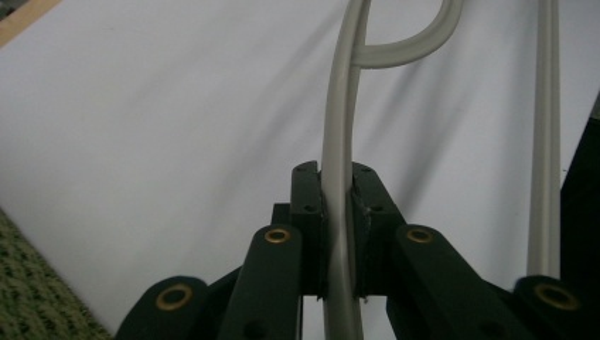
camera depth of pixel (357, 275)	81 mm.
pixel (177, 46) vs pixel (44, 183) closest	Pixel (44, 183).
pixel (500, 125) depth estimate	205 mm.
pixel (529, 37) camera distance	233 mm.
